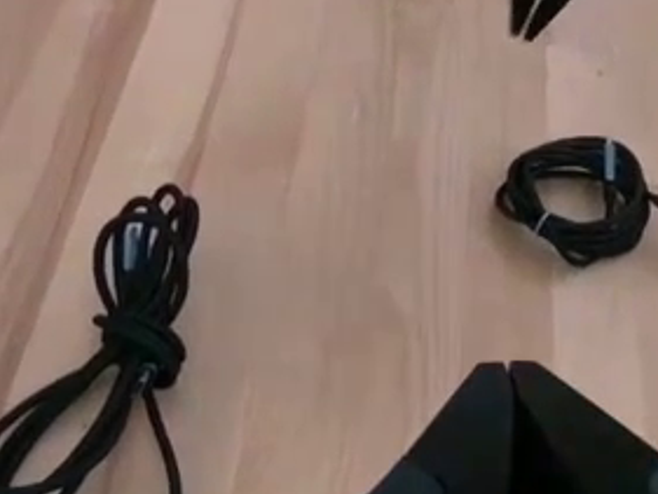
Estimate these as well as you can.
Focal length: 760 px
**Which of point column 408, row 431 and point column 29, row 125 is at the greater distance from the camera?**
Point column 29, row 125 lies farther out.

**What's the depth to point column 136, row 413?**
Depth: 31.9cm.

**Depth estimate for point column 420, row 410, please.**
33.5cm from the camera.

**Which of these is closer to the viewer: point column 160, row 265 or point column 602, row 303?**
Point column 160, row 265 is closer.

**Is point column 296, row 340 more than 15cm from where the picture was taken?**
yes

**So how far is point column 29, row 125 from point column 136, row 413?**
Approximately 15.5cm.

